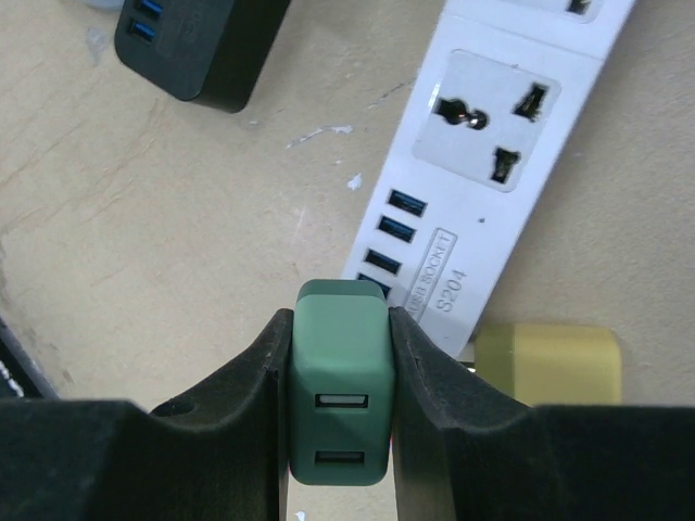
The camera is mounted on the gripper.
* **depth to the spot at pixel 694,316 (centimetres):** 15.5
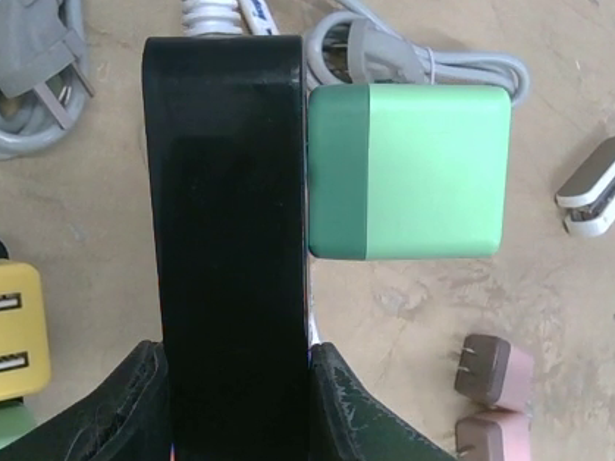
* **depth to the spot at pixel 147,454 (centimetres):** 10.3
